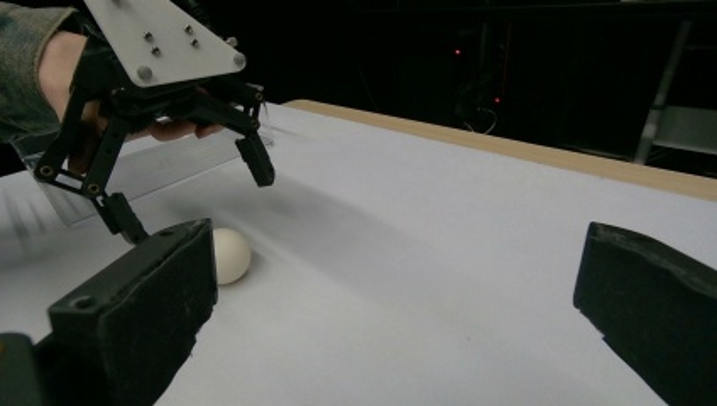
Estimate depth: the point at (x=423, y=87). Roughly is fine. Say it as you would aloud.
one hundred fifty-six centimetres
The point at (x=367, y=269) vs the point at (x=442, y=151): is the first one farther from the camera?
nope
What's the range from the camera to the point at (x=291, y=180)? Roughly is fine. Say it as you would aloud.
forty-one centimetres
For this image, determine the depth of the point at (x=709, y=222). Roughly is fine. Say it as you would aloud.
twenty-eight centimetres
